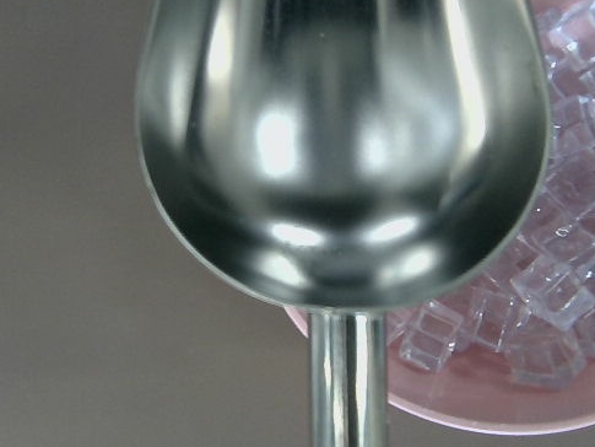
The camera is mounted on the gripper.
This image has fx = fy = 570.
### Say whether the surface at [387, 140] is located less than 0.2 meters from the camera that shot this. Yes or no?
yes

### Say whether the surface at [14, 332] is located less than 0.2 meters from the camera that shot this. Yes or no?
no

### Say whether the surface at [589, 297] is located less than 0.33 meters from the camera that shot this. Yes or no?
yes

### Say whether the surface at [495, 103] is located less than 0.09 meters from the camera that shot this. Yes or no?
no

